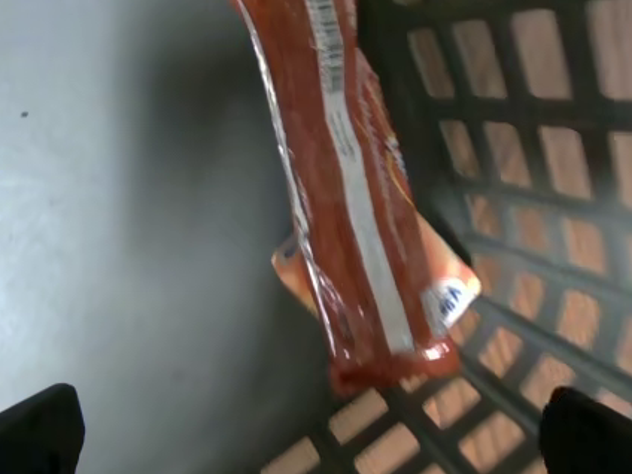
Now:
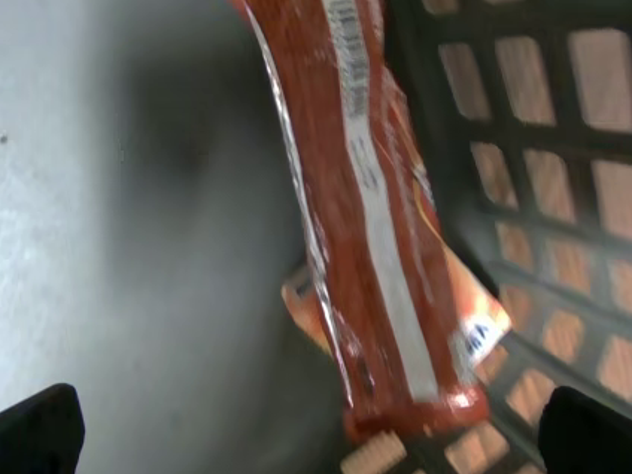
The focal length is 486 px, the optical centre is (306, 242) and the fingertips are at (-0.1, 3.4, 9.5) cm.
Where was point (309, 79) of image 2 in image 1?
[291, 58]
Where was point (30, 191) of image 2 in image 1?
[48, 162]
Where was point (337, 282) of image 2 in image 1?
[319, 241]
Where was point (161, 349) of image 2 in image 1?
[162, 310]
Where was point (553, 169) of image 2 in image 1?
[511, 140]
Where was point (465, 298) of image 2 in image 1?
[438, 262]
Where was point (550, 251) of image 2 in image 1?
[515, 217]
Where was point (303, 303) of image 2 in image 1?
[290, 265]
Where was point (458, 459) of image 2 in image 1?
[433, 410]
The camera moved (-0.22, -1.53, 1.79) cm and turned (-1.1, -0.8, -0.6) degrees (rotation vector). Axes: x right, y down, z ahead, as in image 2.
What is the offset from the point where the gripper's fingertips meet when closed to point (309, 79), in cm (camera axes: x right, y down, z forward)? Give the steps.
In image 1: (291, 58)
Lens distortion: small
Without the rotation = (291, 58) rotated by (1.1, 0.8, 0.6) degrees = (300, 47)
Shift in y = 47 - 79 = -32 px
Pixels from centre = 47 - 242 = -195 px
Depth = (focal length · move down - pixels from centre · move ahead) / shift = (486 · (-1.53) - (-195) · 1.79) / (-32) = (-743.58 - (-349.05)) / (-32) = -394.53 / (-32) = 12.3 cm
Right of the camera = (x - centre x) · depth / focal length = (309 - 306) · 12.3 / 486 = 0.1 cm
Down from the camera = (y - centre y) · depth / focal length = (79 - 242) · 12.3 / 486 = -4.1 cm
From the fingertips = (right, down, depth) - fingertips = (0.1, -4.1, 12.3) - (-0.1, 3.4, 9.5) = (0.2, -7.5, 2.8) cm
Between the fingers? no
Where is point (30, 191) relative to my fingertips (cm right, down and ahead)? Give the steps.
In image 1: (48, 162)
Lens distortion: small
Without the rotation = (48, 162) rotated by (1.1, 0.8, 0.6) degrees = (57, 150)
Shift in y = 150 - 191 = -41 px
Pixels from centre = 150 - 242 = -92 px
Depth = (focal length · move down - pixels from centre · move ahead) / shift = (486 · (-1.53) - (-92) · 1.79) / (-41) = (-743.58 - (-164.68)) / (-41) = -578.9 / (-41) = 14.1 cm
Right of the camera = (x - centre x) · depth / focal length = (30 - 306) · 14.1 / 486 = -8.0 cm
Down from the camera = (y - centre y) · depth / focal length = (191 - 242) · 14.1 / 486 = -1.5 cm
From the fingertips = (right, down, depth) - fingertips = (-8.0, -1.5, 14.1) - (-0.1, 3.4, 9.5) = (-7.9, -4.9, 4.6) cm
Between the fingers? no
